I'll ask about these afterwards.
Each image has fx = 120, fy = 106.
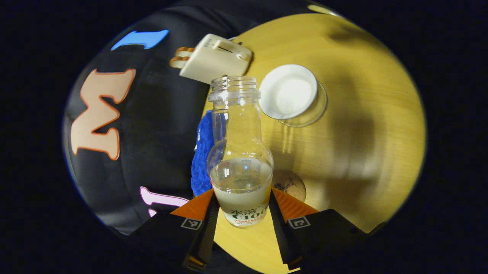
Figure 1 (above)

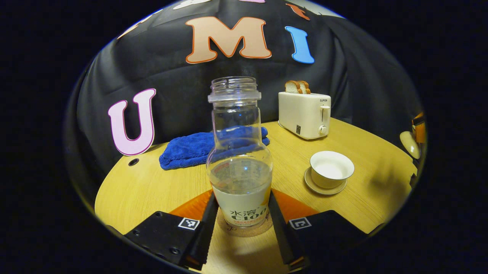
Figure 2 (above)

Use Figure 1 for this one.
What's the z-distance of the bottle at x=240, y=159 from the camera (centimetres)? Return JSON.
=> {"result_cm": 9}
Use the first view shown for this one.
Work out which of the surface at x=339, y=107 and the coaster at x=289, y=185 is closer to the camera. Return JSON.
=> {"result": "surface at x=339, y=107"}
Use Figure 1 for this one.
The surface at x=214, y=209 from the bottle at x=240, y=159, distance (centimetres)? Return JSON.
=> {"result_cm": 7}
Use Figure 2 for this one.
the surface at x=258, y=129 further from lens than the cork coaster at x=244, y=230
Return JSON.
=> {"result": false}
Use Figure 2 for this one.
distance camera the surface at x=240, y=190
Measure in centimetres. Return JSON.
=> {"result_cm": 9}
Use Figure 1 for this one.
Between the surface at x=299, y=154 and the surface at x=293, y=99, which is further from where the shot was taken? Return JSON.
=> {"result": "surface at x=299, y=154"}
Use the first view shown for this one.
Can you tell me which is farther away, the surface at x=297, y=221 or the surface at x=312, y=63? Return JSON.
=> {"result": "surface at x=312, y=63"}
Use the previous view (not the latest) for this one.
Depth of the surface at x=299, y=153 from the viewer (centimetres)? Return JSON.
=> {"result_cm": 16}
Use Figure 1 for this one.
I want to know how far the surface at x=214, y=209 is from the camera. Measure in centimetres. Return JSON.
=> {"result_cm": 10}
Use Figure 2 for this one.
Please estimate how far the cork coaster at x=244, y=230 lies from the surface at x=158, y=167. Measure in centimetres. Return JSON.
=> {"result_cm": 30}
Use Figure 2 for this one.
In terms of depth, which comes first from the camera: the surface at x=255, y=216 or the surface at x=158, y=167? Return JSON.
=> {"result": "surface at x=255, y=216"}
